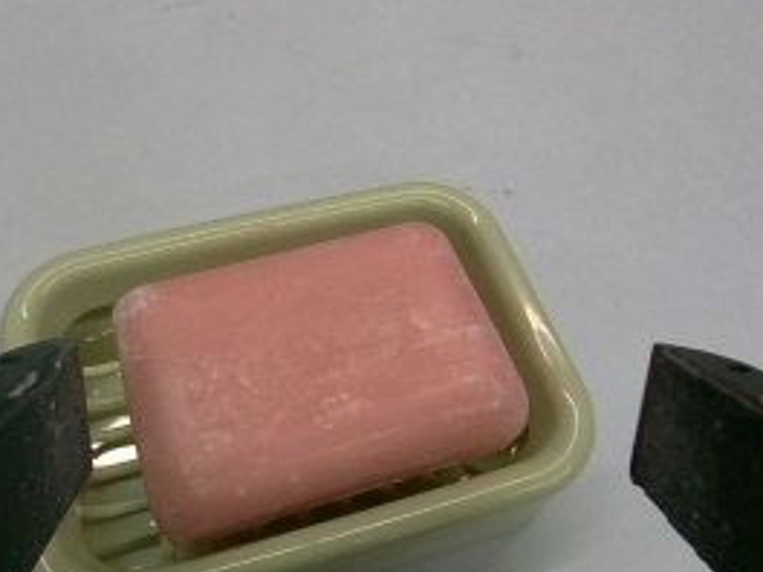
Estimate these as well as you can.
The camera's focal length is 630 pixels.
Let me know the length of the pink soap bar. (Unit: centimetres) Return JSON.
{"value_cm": 7.4}
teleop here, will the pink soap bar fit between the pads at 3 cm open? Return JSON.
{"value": false}
